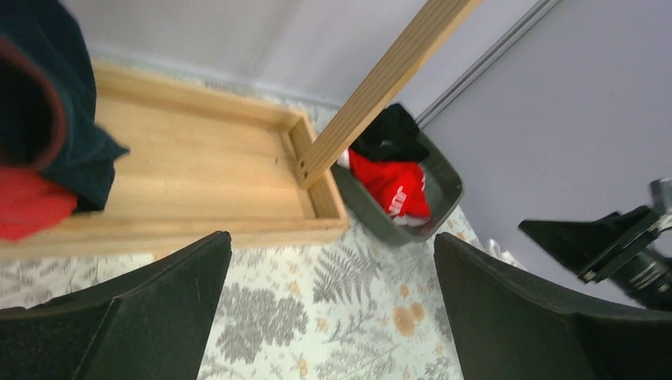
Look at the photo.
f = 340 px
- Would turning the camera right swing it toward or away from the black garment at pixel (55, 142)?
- away from
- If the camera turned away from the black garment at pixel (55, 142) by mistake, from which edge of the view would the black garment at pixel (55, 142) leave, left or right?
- left
